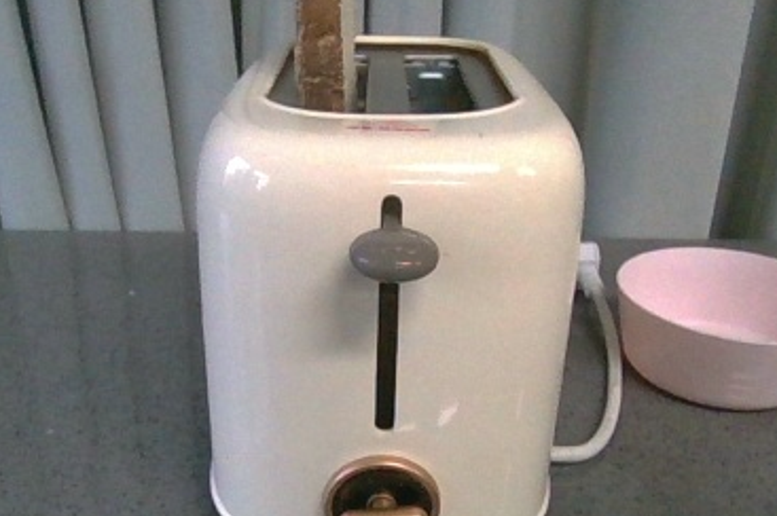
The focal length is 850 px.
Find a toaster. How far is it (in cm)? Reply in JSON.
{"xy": [388, 244], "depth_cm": 22.2}
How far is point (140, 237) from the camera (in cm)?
61.8
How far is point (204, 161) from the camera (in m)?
0.259
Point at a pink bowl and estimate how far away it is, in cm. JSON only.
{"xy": [765, 356], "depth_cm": 38.6}
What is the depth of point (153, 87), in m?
0.579
